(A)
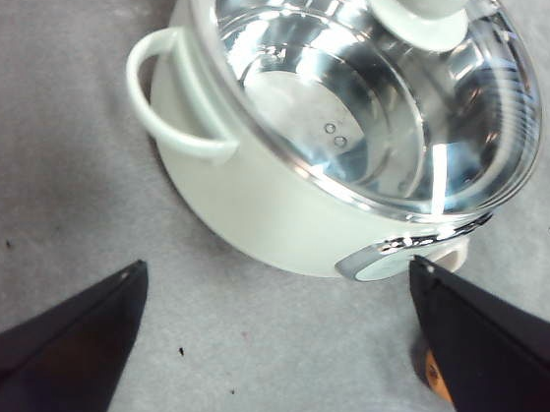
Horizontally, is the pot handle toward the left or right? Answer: Left
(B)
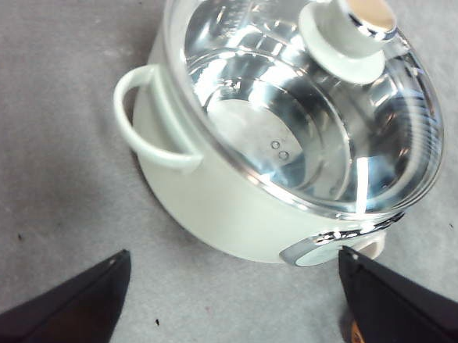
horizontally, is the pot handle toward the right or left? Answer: Left
